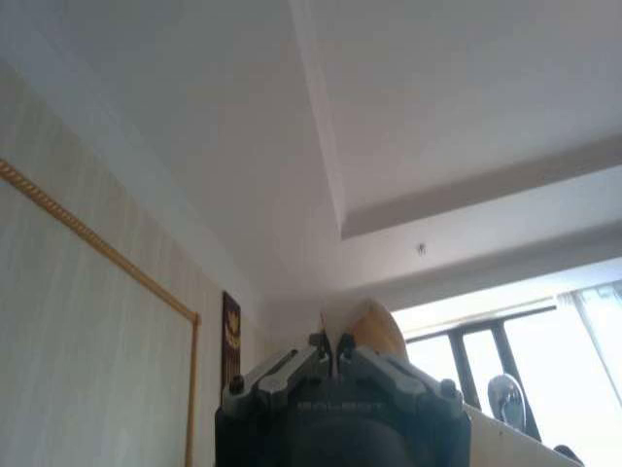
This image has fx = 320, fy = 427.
Could you estimate how far the surface at (254, 80) is from the camera? In meters, please. Tell me briefly.
Answer:
1.58 metres.
Which is the more distant of the surface at (103, 437) and the surface at (199, 268)? Tell me briefly.
Answer:
The surface at (199, 268) is further.
Give the depth of the surface at (292, 262) relative to the camera. In meters, please. Tell me briefly.
Answer:
Estimated at 2.89 metres.
What is the depth value of the surface at (224, 259)? In meters, please. Tell me briefly.
Answer:
2.56 metres or so.
How far is the surface at (235, 61) away from the surface at (254, 80)? In meters, please. Tell me briefly.
Answer:
The distance is about 0.11 metres.
